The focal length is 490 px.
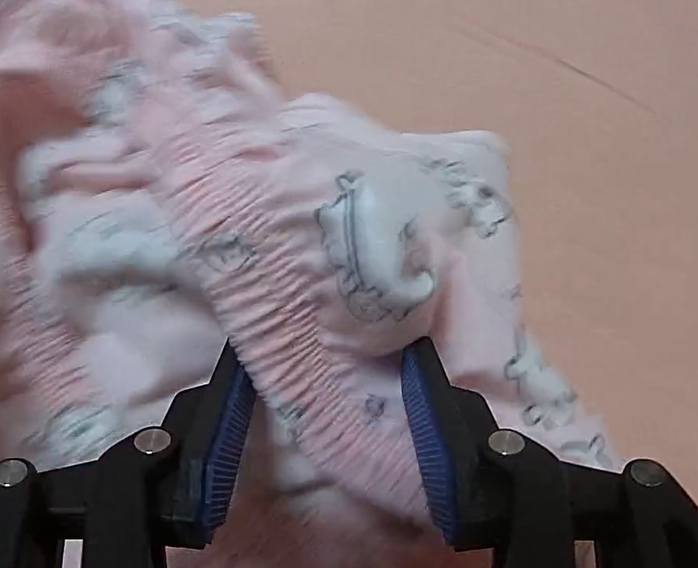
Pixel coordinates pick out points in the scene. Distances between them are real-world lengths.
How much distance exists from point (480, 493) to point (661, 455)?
170mm

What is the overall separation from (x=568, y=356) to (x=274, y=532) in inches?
5.48

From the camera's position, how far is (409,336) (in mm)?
117

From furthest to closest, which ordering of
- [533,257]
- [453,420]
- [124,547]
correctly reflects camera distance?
[533,257] → [453,420] → [124,547]

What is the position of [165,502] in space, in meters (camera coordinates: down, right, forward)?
(0.036, -0.029, 0.070)

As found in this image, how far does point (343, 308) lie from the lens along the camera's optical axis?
112 mm

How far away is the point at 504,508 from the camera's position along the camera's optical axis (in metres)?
0.07

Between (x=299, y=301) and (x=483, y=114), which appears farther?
(x=483, y=114)

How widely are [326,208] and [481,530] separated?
77 millimetres

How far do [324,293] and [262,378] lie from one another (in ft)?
0.08

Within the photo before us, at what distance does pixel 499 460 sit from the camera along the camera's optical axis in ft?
0.25

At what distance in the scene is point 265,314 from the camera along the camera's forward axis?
0.364 feet

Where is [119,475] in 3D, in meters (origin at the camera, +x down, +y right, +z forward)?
(0.033, -0.037, 0.070)

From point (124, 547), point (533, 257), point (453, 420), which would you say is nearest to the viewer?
point (124, 547)

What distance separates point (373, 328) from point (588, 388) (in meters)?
0.13

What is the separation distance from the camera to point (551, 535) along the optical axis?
59 millimetres

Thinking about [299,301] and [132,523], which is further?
[299,301]

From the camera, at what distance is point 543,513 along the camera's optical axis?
0.06 metres

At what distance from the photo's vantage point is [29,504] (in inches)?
2.45

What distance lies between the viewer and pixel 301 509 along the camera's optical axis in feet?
0.40

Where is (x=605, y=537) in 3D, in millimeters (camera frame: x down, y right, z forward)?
(45, 45, 68)

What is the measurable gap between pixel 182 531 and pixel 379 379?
0.06 meters
